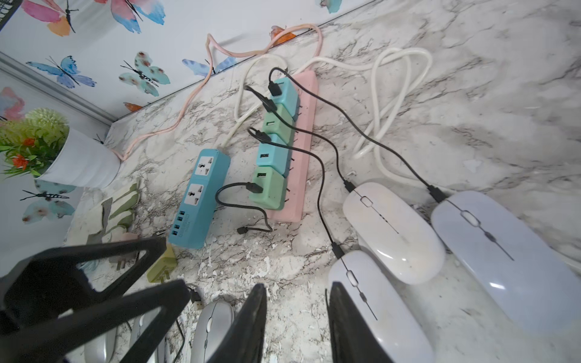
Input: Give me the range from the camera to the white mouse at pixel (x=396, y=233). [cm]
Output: 19.9 centimeters
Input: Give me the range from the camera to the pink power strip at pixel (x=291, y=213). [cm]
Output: 25.5 centimeters
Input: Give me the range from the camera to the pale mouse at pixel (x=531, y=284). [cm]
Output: 15.7 centimeters
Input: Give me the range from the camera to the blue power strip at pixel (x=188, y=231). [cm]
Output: 31.5 centimeters
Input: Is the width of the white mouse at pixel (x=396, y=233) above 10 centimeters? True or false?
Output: false
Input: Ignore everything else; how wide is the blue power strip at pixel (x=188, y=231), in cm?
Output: 5.6 centimeters
